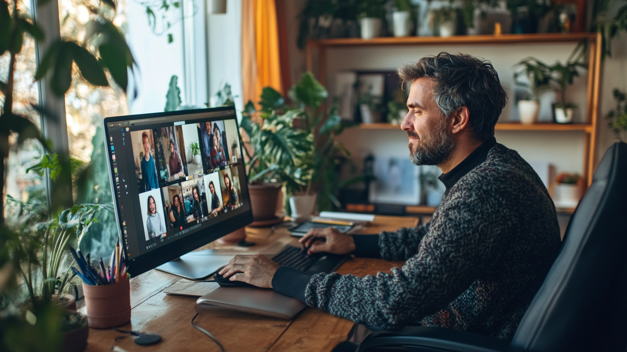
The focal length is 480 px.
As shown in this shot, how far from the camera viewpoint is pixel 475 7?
312 centimetres

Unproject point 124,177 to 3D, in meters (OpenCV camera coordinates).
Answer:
(-0.41, 0.00, 1.05)

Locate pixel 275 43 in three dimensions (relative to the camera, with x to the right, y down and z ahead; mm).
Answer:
(-219, -761, 2771)

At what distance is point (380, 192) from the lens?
3516 millimetres

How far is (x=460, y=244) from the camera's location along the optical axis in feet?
3.07

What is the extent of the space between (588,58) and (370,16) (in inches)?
56.1

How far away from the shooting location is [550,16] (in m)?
3.04

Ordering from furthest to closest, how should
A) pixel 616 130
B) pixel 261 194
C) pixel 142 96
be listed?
pixel 616 130, pixel 142 96, pixel 261 194

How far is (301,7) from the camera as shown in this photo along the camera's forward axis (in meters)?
3.48

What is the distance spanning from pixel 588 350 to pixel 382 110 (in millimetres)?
2542

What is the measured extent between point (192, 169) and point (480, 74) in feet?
2.60

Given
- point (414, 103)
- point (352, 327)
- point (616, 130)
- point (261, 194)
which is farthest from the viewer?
point (616, 130)

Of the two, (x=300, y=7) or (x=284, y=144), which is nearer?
(x=284, y=144)

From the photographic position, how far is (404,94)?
330cm

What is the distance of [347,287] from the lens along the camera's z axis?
1041mm

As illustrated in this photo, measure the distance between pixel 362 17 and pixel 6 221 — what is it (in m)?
2.99

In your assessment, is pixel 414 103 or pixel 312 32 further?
pixel 312 32

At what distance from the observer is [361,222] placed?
1.87 meters

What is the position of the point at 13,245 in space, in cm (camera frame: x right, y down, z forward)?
(-32, 7, 52)

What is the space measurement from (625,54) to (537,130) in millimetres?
686

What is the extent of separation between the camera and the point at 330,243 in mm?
1460

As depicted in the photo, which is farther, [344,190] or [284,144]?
[344,190]

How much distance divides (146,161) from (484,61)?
925 millimetres
